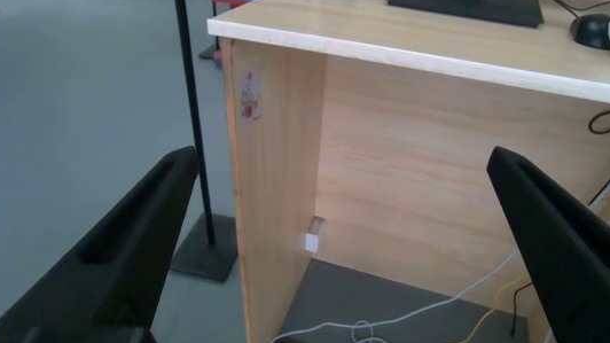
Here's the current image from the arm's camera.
How far is the spot at pixel column 329, row 25 from where the picture was taken?

44.2 centimeters

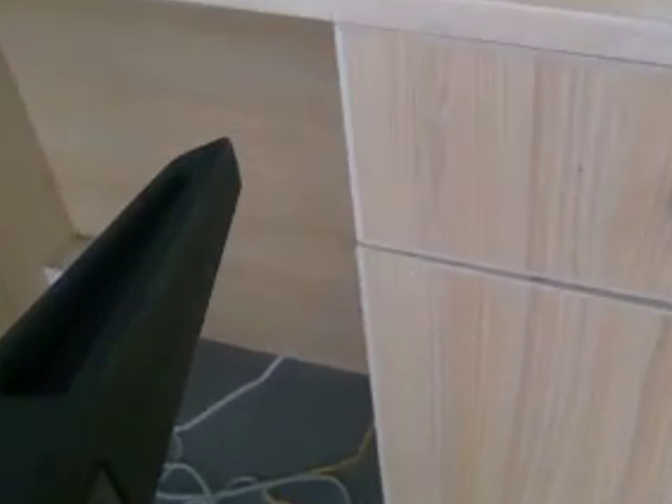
How far is the spot at pixel column 86, row 148 from where the picture was taken?

119.2 centimeters

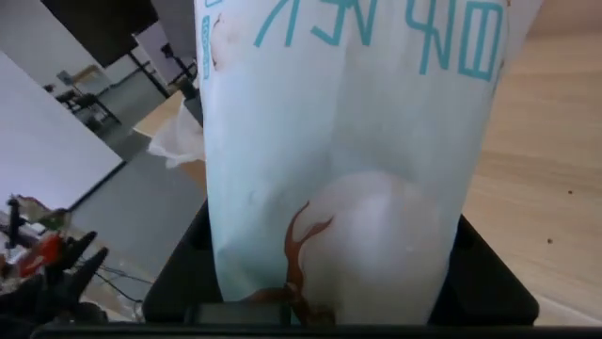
How far is the spot at pixel column 514, row 114 from where the picture was taken?

35.6 centimeters

